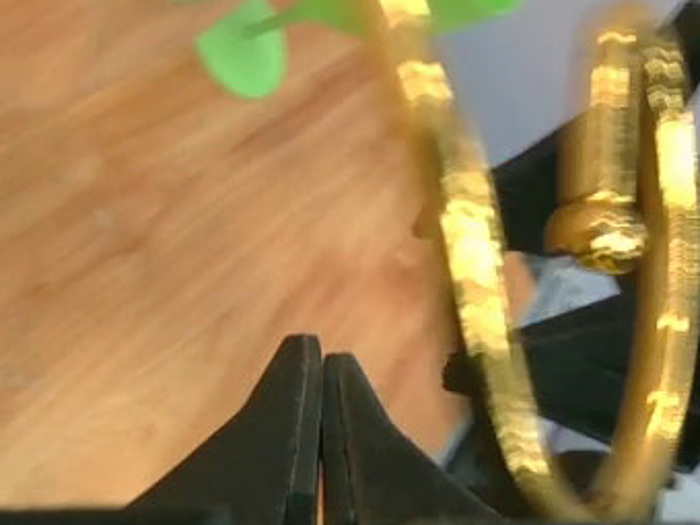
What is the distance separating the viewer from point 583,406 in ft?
0.867

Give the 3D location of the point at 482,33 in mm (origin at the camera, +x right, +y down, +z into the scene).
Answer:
(111, -192, 747)

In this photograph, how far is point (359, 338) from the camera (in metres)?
0.572

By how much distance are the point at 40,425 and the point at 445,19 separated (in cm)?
26.8

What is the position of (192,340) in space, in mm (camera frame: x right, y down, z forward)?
(-82, 41, 461)

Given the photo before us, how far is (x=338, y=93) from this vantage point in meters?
0.596

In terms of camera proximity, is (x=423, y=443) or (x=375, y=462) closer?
(x=375, y=462)

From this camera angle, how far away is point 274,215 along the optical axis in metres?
0.528

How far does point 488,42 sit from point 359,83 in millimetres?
182

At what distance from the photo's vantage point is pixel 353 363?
136mm

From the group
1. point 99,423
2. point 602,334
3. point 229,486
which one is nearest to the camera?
point 229,486

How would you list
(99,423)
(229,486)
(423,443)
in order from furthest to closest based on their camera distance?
(423,443) → (99,423) → (229,486)

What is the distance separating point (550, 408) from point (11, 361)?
23.4 cm

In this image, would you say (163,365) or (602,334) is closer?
(602,334)

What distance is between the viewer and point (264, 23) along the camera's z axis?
0.530 m

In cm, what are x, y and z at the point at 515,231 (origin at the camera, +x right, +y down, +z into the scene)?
(5.9, -1.1, 32.3)

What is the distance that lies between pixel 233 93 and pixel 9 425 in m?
0.232

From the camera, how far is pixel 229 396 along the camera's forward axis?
0.474 meters

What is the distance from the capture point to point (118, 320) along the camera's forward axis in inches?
16.77

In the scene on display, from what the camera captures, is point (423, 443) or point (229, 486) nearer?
point (229, 486)

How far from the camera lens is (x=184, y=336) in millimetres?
456

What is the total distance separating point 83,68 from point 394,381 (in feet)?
0.944

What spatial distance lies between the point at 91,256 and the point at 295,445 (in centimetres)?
34.2
